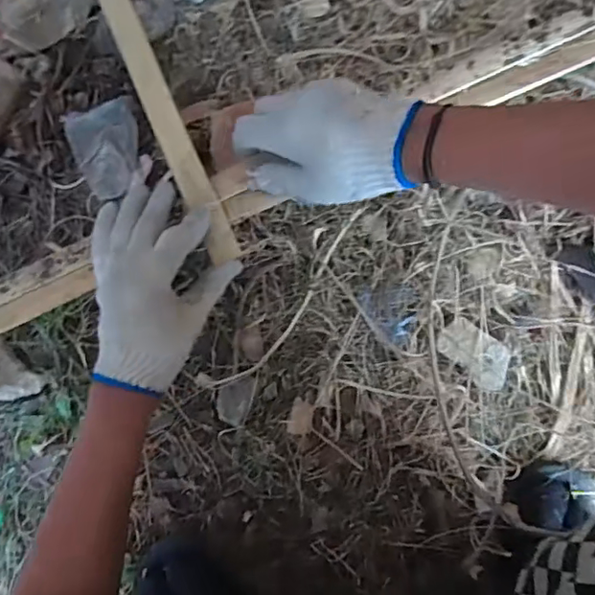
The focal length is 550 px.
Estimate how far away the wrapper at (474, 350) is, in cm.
50.5
